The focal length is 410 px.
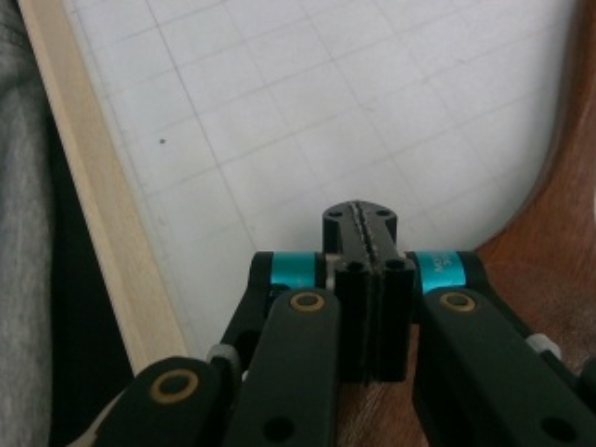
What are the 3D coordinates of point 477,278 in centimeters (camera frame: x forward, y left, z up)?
(7.3, -3.3, -1.0)

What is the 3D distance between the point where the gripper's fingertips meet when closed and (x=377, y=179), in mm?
22

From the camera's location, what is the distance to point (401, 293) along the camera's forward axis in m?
0.070

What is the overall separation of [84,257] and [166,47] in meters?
0.094

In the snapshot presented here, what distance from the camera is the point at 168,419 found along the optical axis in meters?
0.049

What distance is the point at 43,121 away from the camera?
19.3 cm

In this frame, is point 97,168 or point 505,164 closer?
point 505,164

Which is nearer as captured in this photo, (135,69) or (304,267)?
(304,267)

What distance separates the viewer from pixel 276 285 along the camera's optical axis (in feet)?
0.252

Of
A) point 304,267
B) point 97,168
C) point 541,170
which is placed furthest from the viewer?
point 97,168

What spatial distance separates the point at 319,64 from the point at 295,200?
48 mm

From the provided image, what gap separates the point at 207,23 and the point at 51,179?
0.346 ft

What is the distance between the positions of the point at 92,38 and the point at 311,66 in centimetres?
7.6

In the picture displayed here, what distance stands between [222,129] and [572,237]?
100 millimetres

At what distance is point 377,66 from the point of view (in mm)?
129

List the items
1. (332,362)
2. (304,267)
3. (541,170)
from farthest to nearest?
(541,170)
(304,267)
(332,362)

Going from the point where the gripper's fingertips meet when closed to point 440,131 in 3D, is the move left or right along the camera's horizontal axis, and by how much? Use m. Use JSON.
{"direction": "right", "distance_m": 0.030}

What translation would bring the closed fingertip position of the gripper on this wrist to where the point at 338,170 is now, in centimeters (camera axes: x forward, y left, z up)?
(0.7, 0.2, 2.2)

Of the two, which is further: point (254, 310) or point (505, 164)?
point (505, 164)

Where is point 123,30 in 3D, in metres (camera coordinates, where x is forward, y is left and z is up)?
(0.140, 0.059, 0.066)

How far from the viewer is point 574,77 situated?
12.2 centimetres

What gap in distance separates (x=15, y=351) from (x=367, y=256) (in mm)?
153

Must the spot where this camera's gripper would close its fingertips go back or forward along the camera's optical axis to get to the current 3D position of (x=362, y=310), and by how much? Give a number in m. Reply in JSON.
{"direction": "back", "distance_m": 0.041}

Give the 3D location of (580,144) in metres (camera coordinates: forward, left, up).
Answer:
(0.114, -0.082, 0.023)

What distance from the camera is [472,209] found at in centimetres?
11.2

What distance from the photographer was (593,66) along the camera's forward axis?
4.73 inches

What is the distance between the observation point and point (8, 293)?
0.544 feet
